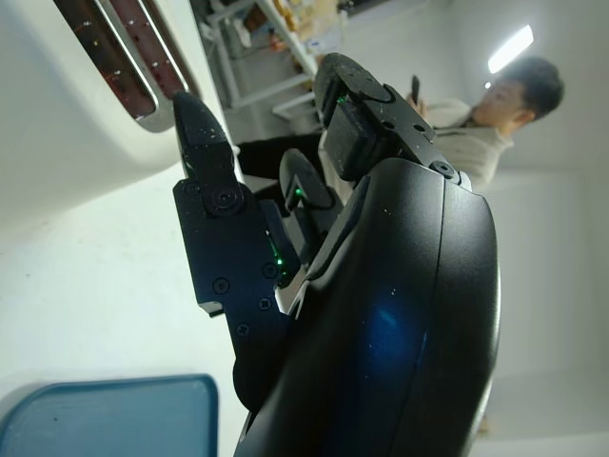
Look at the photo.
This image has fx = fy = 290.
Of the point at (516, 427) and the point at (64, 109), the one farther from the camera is the point at (516, 427).
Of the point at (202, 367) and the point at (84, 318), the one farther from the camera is the point at (202, 367).
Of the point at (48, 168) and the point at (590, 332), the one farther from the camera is the point at (590, 332).
